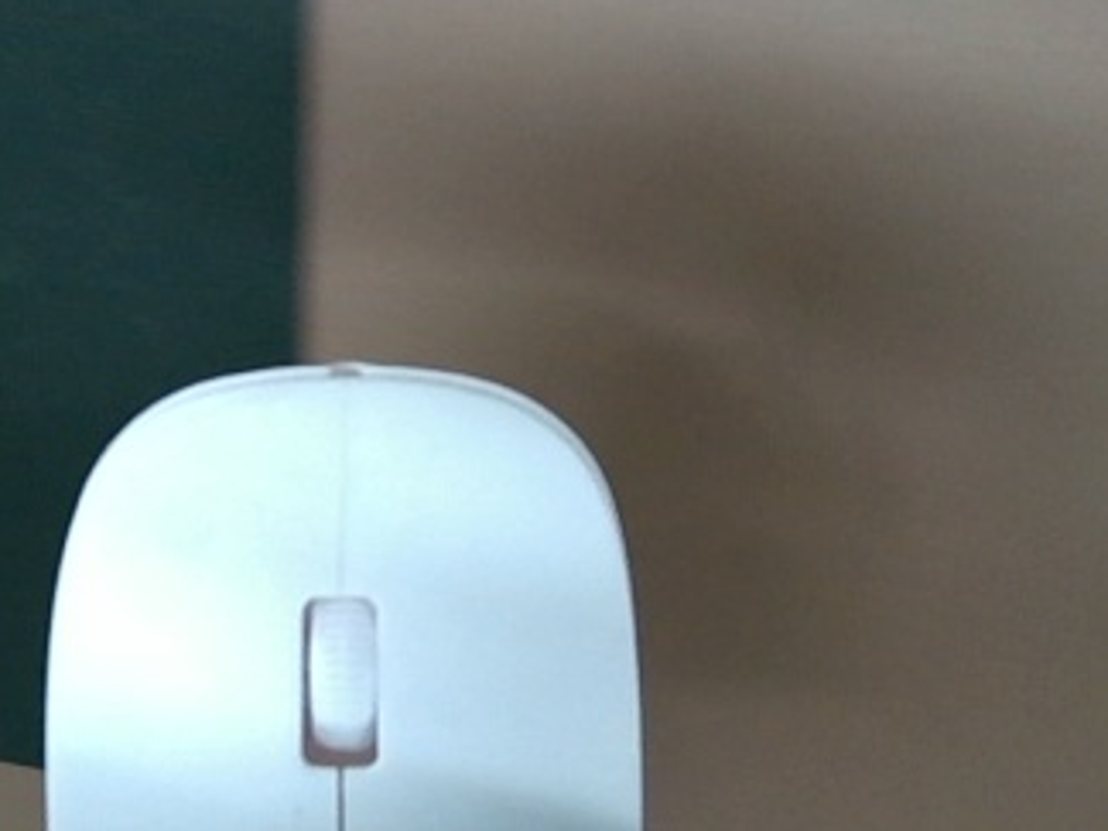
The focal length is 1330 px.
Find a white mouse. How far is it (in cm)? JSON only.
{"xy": [347, 668], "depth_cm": 13.2}
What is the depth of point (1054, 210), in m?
0.229
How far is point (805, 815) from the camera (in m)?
0.282
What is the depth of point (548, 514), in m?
0.133
